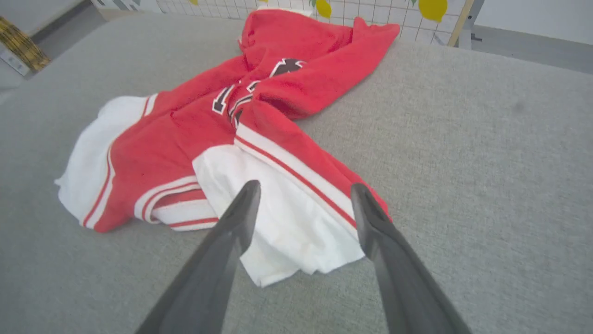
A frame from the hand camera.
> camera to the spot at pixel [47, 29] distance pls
53.2in
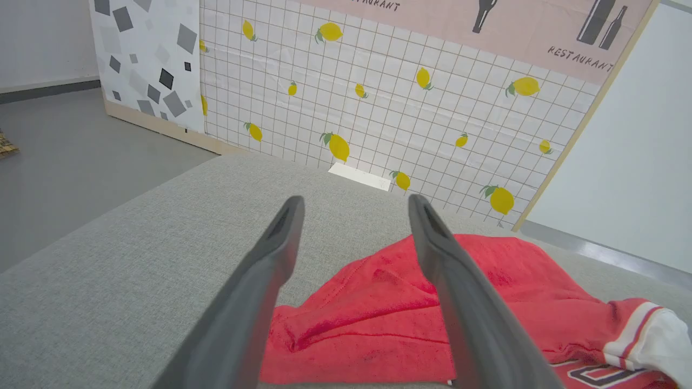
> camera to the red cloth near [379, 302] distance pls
8.4in
